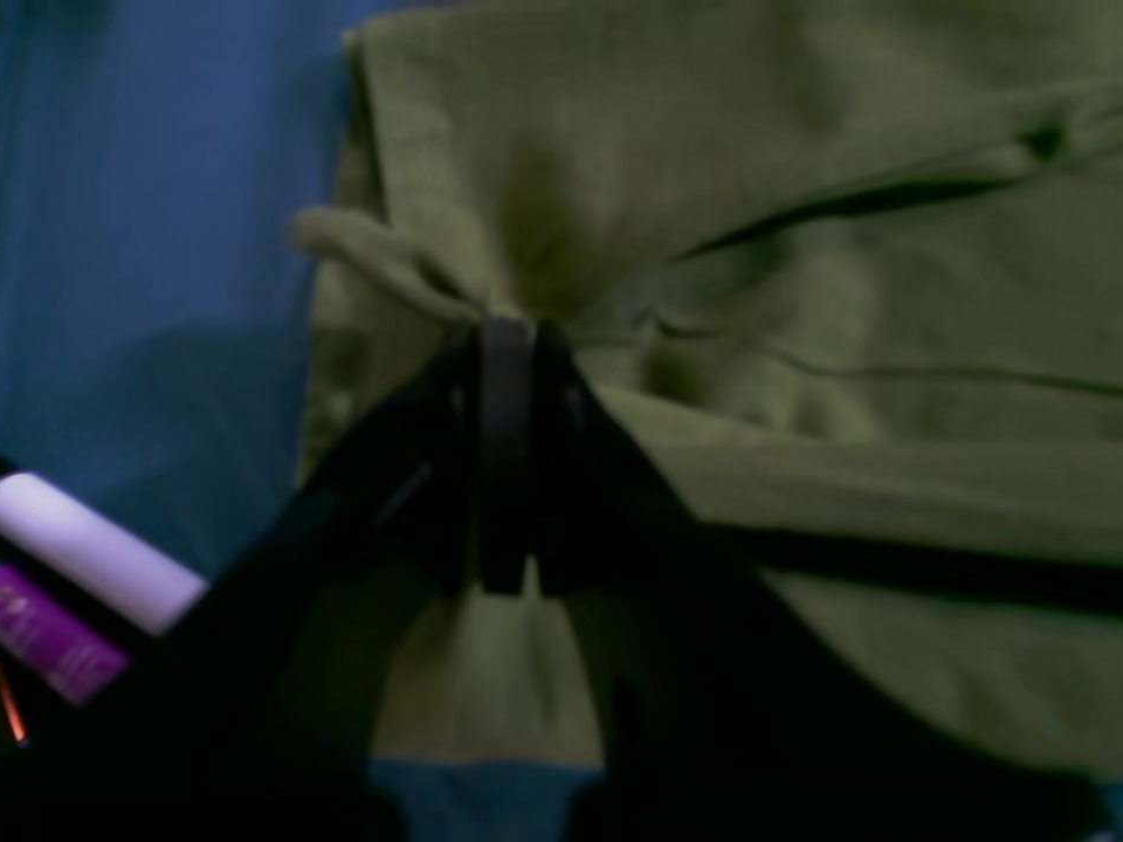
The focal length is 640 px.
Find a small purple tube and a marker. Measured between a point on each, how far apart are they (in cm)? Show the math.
Small purple tube: pixel (34, 619), depth ~ 16.0 cm
Marker: pixel (57, 531), depth ~ 16.4 cm
Offset across the image ~ 2.2 cm
Depth offset = 16.4 - 16.0 = 0.4 cm
Distance = sqrt(offset across the image**2 + depth offset**2) = sqrt(2.2**2 + 0.4**2) = 2.2 cm
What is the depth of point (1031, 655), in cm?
12.3
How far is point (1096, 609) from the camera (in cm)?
12.4
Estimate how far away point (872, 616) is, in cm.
12.9
